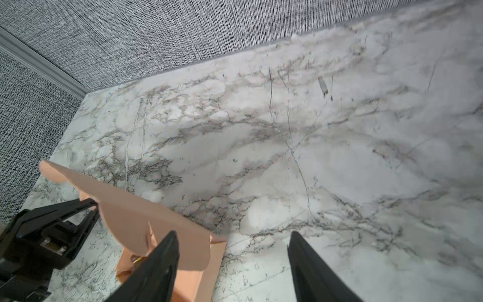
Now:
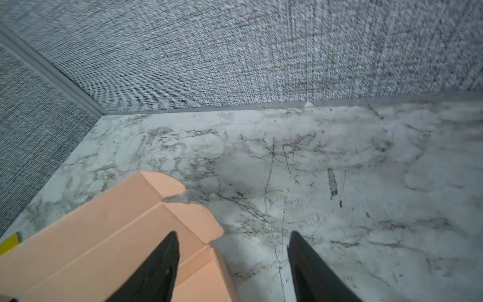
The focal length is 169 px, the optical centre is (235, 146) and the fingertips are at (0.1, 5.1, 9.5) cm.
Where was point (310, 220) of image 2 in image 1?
[310, 116]
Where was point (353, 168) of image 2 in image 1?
[338, 72]
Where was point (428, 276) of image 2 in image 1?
[396, 123]
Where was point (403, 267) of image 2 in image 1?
[380, 123]
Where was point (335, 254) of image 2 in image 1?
[332, 130]
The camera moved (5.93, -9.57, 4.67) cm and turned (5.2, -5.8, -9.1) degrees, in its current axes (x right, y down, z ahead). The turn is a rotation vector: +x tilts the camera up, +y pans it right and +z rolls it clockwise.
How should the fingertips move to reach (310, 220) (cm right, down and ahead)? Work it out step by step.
In image 1: (310, 116)
Lens distortion: small, but non-square pixels can throw off triangulation
Depth ~ 23.5 cm
Right of the camera ~ 10.5 cm
Down from the camera ~ 9.6 cm
Offset = (right, down, depth) - fingertips = (10.5, 9.6, 23.5) - (0.1, 5.1, 9.5) = (10.4, 4.5, 14.0) cm
Is that point where the fingertips would close? no
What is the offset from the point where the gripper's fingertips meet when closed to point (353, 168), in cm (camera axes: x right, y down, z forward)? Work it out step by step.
In image 1: (338, 72)
Lens distortion: small, but non-square pixels can throw off triangulation
Depth ~ 25.1 cm
Right of the camera ~ 17.7 cm
Down from the camera ~ 3.1 cm
Offset = (right, down, depth) - fingertips = (17.7, 3.1, 25.1) - (0.1, 5.1, 9.5) = (17.6, -2.0, 15.6) cm
Is that point where the fingertips would close? no
